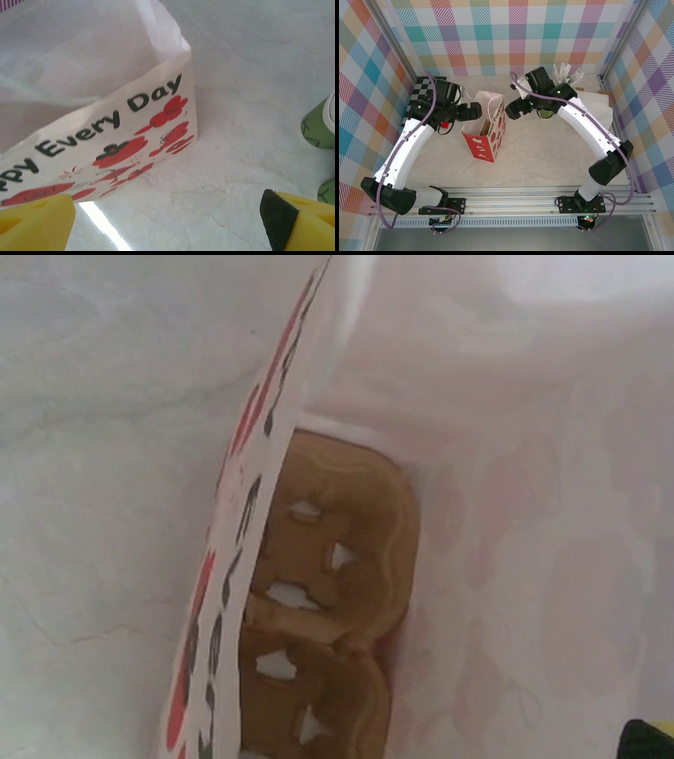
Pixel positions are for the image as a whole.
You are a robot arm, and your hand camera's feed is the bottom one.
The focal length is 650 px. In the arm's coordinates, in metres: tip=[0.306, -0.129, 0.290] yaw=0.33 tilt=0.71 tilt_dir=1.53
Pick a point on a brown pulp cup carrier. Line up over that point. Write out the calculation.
Brown pulp cup carrier: pixel (323, 641)
Where the gripper would land: (152, 671)
Error right in the picture ≈ 0.089 m
Error up in the picture ≈ 0.015 m
Picture right, in the arm's axes = (cos(yaw), sin(yaw)) = (cos(0.33), sin(0.33)) = (0.946, 0.324)
Picture up, in the arm's axes = (-sin(yaw), cos(yaw)) = (-0.324, 0.946)
Move = error right × picture right + error up × picture up = 0.089 × (0.946, 0.324) + 0.015 × (-0.324, 0.946) = (0.079, 0.043) m
Target = tip + move = (0.306, -0.129) + (0.079, 0.043) = (0.385, -0.086) m
Length of the move = √(0.079² + 0.043²) = 0.090 m
Lined up before the move (within 0.02 m)? 0.090 ≥ 0.02, so no
